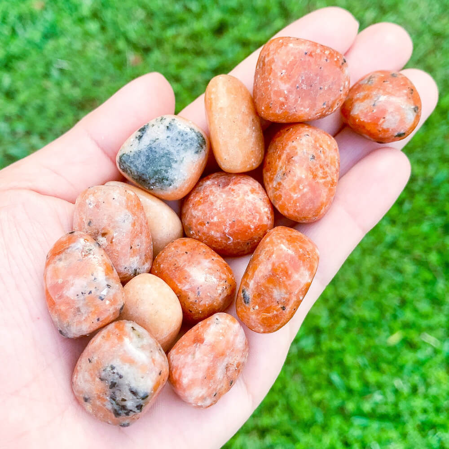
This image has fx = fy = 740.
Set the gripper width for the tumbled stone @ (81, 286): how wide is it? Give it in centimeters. approx. 1.7 centimeters
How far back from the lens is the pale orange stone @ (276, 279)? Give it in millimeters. approx. 174 millimeters
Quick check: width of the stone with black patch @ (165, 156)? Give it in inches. approx. 0.8 inches
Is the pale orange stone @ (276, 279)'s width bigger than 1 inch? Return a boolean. false
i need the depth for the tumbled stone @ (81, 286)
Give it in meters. approx. 0.166 meters
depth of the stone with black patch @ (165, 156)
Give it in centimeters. approx. 18.7 centimeters
